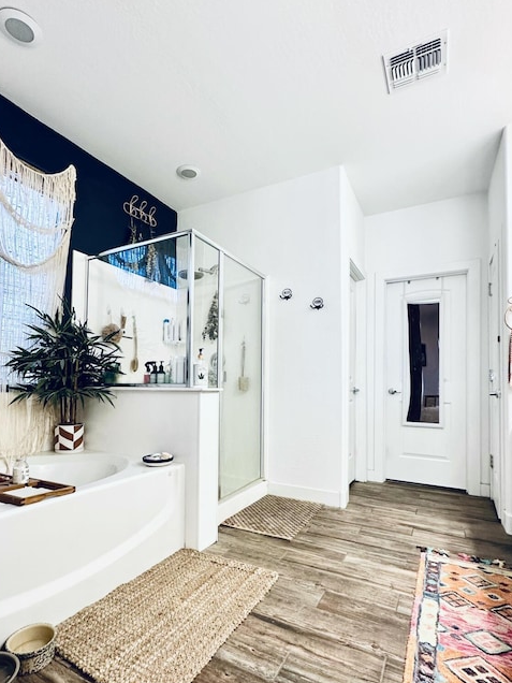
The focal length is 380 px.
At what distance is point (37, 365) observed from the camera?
2.36m

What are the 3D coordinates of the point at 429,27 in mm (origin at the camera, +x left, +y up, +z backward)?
(-853, 1548, -2133)

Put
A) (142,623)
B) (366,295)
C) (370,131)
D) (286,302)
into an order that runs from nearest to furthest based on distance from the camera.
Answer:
(142,623), (370,131), (286,302), (366,295)

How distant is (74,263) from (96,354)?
703 millimetres

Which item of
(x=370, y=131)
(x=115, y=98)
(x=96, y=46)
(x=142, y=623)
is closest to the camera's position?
(x=142, y=623)

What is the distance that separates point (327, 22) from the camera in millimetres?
2078

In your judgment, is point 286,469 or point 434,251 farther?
point 434,251

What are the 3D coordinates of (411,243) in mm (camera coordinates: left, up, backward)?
(-1545, 952, -4061)

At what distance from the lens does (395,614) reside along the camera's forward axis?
1.58 meters

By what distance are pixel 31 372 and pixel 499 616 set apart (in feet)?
9.23

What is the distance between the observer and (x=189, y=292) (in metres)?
2.61

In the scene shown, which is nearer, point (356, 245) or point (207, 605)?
point (207, 605)

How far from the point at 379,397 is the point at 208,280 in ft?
7.39

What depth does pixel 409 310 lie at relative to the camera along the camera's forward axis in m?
4.07

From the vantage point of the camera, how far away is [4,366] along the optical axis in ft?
7.30

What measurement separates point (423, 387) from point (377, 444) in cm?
73

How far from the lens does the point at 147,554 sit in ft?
6.08

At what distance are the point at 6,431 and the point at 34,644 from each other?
133 centimetres

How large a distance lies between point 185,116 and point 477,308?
9.87 feet

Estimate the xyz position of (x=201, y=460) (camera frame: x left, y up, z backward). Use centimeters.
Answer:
(34, -73, -219)

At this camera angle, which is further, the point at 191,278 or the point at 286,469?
the point at 286,469

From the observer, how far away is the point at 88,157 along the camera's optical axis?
9.93ft

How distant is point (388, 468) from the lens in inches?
155
